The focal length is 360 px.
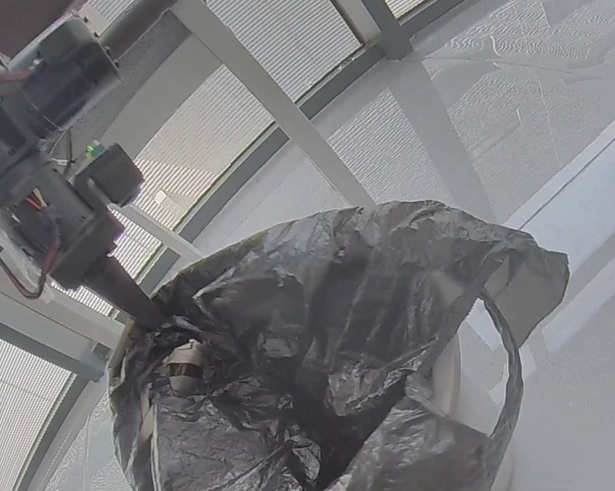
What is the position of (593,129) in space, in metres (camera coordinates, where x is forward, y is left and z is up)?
(0.452, -0.415, 0.206)

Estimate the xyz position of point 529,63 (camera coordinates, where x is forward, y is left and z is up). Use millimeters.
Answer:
(668, -440, 417)

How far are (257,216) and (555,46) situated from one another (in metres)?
0.826

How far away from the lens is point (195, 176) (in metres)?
1.229

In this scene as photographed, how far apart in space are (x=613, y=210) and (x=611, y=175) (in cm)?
6.6

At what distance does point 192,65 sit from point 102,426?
108.7 centimetres

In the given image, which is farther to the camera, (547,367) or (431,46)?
(431,46)

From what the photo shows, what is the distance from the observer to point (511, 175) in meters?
0.502

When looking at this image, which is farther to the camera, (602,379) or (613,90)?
(613,90)

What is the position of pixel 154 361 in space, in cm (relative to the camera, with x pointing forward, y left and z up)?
(23.7, 10.8, -7.4)

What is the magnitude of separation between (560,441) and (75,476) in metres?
1.341

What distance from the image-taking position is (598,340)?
0.912 feet

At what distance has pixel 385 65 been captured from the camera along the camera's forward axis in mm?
1137

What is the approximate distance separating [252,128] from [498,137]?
2.737 ft

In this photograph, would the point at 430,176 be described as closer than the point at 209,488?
No

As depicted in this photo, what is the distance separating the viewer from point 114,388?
8.98 inches

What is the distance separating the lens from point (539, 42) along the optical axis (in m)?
0.701

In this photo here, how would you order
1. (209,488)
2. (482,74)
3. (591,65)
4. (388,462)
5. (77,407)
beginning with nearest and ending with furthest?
(388,462), (209,488), (591,65), (482,74), (77,407)

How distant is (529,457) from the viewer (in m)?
0.255

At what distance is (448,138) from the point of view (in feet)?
2.193

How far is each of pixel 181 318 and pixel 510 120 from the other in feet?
2.039

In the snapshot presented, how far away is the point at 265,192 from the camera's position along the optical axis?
3.529 feet

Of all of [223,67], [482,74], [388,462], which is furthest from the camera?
[482,74]
